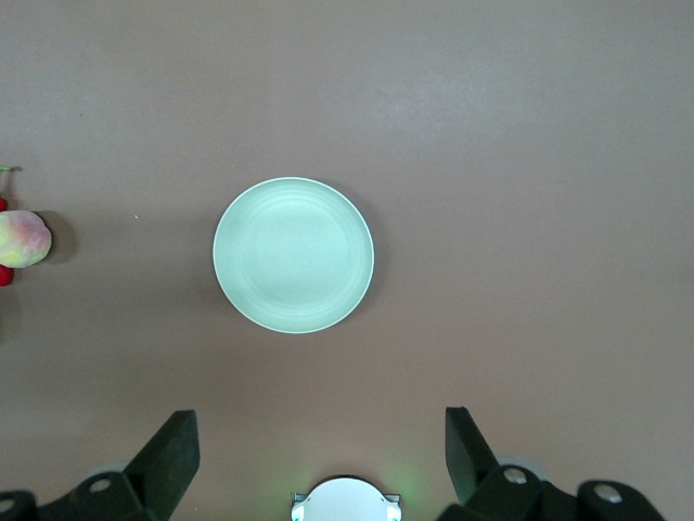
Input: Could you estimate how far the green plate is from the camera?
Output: 605 mm.
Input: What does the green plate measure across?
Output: 227 mm.
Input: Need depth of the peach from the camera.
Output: 553 mm.
